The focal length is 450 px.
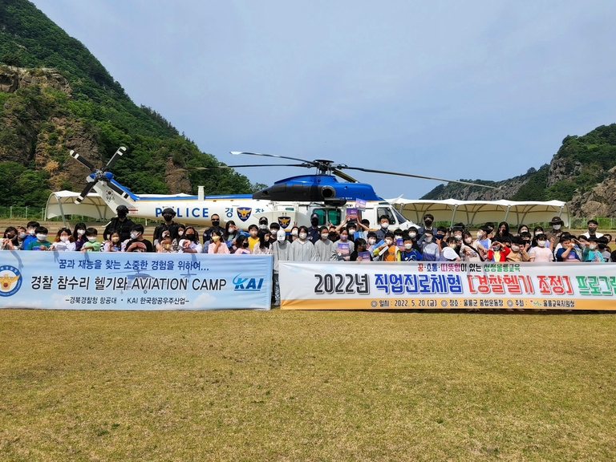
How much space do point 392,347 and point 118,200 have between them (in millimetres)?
13646

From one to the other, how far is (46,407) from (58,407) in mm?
96

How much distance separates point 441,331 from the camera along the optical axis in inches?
268

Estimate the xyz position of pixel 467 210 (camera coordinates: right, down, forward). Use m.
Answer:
(10.84, -1.38, 29.68)

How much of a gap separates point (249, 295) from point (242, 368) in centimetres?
337

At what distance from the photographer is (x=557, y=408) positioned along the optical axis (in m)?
3.95

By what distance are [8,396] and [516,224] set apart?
104 ft

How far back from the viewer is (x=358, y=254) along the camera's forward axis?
29.6 feet

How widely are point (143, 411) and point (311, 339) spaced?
2.79 m

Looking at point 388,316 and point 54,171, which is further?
point 54,171

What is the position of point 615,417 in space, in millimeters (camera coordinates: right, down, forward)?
(2713, 1644, 3776)

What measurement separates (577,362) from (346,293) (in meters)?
4.08

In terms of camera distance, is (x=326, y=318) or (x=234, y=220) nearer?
(x=326, y=318)

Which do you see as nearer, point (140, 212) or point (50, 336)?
point (50, 336)

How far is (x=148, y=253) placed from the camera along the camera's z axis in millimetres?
8464

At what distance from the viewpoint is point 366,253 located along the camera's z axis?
887 centimetres

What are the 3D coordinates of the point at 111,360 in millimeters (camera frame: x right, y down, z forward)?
(-2321, 1536, 5419)

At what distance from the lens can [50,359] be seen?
5.46 meters

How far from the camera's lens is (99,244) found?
955 cm

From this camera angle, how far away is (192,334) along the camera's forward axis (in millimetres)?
6642

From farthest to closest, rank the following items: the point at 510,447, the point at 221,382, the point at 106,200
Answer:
the point at 106,200 → the point at 221,382 → the point at 510,447

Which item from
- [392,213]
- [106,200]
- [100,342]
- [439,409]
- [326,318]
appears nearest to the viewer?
[439,409]

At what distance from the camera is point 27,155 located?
74.1m
